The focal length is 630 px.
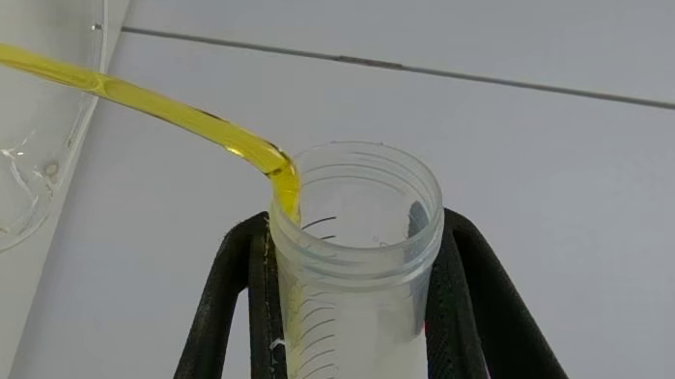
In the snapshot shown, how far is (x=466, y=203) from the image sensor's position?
405 mm

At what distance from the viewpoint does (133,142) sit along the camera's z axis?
408mm

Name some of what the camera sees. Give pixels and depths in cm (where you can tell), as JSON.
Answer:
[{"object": "clear plastic test tube", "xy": [352, 327]}, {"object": "thin yellow stream", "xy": [63, 75], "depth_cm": 35.7}]

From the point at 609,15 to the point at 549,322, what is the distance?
23.0 centimetres

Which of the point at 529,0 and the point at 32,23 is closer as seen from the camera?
the point at 32,23

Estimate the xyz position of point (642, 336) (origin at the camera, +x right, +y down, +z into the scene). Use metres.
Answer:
(0.180, 0.088, 0.375)

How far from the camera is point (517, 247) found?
394 mm

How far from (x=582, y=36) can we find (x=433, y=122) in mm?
128

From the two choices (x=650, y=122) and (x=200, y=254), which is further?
(x=650, y=122)

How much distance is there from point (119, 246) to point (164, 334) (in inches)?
2.48

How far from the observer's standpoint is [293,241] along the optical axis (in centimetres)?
14.8

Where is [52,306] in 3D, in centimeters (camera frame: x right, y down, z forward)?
(-16.9, 6.9, 35.7)

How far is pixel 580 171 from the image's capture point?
1.375 ft

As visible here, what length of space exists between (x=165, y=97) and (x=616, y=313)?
315mm

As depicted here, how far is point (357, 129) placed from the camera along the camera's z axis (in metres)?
0.42

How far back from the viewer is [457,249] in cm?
15.5

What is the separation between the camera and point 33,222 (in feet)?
1.11

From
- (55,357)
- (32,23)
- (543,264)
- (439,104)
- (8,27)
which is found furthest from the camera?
(439,104)
